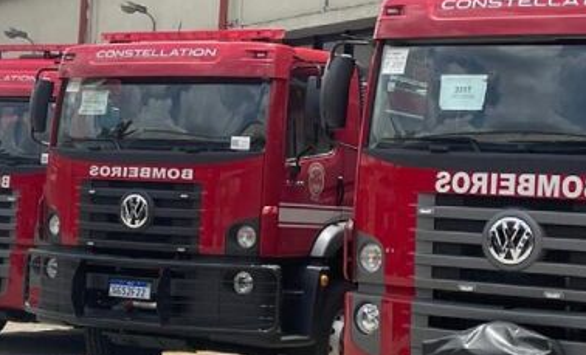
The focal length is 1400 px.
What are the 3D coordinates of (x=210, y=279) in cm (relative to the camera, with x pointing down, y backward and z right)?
(76, -1043, -62)

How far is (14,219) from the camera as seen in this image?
13.3 meters

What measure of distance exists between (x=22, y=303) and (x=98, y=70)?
2945mm

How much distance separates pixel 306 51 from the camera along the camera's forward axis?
435 inches

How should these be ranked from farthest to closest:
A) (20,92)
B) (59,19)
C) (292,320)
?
1. (59,19)
2. (20,92)
3. (292,320)

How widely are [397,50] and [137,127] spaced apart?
342cm

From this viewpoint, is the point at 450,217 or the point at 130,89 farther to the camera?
the point at 130,89

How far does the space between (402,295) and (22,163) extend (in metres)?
6.55

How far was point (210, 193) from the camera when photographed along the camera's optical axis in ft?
34.6

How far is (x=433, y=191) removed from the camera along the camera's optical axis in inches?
301

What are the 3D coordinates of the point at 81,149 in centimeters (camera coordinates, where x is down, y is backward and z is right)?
(-22, -1111, -168)

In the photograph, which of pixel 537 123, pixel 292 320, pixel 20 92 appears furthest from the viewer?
pixel 20 92

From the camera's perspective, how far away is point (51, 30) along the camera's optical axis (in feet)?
92.6

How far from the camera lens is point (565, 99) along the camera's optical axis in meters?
7.47

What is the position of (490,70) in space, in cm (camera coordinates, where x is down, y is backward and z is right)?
(-59, -770, 109)

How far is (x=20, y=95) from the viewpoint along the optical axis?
13.7m

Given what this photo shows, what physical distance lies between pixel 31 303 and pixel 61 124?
4.79 feet

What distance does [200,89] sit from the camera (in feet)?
35.5

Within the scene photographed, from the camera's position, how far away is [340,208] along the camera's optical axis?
1137cm

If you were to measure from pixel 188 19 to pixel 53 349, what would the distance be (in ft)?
33.5

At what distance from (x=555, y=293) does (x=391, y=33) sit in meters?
1.82

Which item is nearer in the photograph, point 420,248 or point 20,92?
point 420,248

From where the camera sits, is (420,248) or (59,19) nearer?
(420,248)
